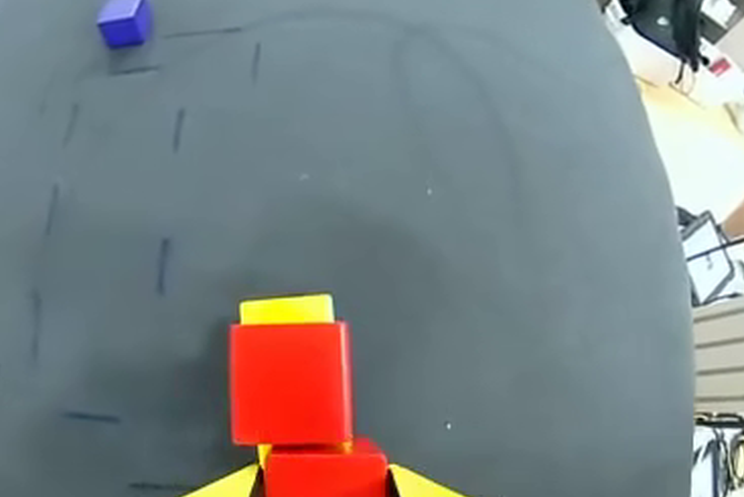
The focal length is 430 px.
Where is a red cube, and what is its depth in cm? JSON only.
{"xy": [288, 370], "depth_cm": 10.4}
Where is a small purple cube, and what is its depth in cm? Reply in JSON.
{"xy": [126, 15], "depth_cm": 22.4}
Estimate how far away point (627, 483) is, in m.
0.219
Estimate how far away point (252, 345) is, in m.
0.105
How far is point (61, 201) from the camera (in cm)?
23.0
